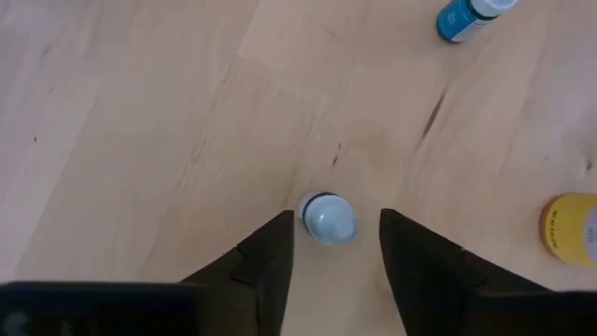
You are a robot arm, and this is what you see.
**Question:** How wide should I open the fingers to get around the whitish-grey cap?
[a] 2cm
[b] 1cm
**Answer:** a

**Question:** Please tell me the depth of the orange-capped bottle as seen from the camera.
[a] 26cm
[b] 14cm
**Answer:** b

